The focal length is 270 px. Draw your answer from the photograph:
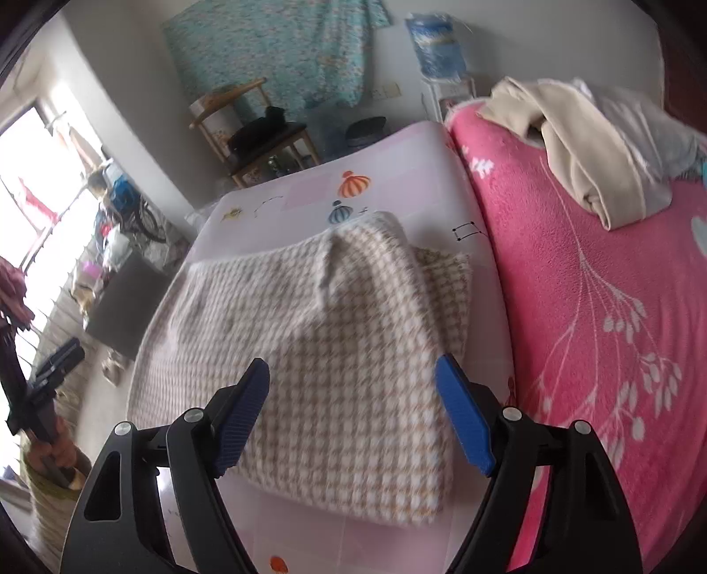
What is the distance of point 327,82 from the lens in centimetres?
124.9

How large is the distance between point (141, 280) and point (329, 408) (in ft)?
4.89

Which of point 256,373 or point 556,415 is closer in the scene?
point 256,373

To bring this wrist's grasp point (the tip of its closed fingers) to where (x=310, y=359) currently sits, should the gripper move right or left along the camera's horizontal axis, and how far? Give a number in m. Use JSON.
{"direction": "left", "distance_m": 0.034}

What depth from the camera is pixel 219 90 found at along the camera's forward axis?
1166 mm

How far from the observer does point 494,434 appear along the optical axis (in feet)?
0.21

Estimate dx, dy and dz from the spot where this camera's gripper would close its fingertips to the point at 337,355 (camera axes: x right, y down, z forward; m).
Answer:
(-0.012, 0.015, 0.088)

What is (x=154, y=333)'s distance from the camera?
358mm

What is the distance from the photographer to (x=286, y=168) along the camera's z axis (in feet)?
5.43

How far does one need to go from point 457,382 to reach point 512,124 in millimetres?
419

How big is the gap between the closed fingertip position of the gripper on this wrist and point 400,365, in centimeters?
7.7

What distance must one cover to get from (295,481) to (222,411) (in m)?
0.15

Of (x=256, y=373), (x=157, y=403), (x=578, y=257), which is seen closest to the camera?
(x=256, y=373)

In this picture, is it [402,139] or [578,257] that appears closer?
[578,257]

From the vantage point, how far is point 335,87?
1.27m

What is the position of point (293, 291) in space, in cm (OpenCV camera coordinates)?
(-5.9, -0.1, 27.6)

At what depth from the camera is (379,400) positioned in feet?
0.62

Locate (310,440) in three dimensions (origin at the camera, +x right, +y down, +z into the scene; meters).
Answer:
(-0.031, 0.115, 0.188)

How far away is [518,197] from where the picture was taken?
0.836 feet

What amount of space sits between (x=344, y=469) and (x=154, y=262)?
2.20 metres

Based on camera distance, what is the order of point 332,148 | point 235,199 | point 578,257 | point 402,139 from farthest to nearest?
point 332,148, point 235,199, point 402,139, point 578,257

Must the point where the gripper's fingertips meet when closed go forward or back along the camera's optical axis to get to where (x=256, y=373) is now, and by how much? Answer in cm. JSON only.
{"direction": "back", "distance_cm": 3.0}

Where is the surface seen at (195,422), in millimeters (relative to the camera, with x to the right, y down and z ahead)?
(-47, 40, 66)

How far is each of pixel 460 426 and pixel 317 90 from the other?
5.774 feet

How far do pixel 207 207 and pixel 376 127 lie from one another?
1047 millimetres

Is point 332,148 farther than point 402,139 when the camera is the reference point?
Yes

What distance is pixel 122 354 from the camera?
1.13 meters
